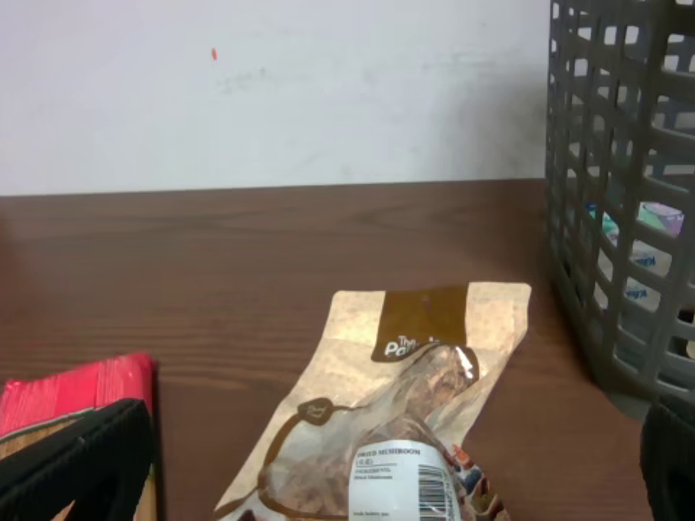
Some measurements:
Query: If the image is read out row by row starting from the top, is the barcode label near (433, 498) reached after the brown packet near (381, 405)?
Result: yes
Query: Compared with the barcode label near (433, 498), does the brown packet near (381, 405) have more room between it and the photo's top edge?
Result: no
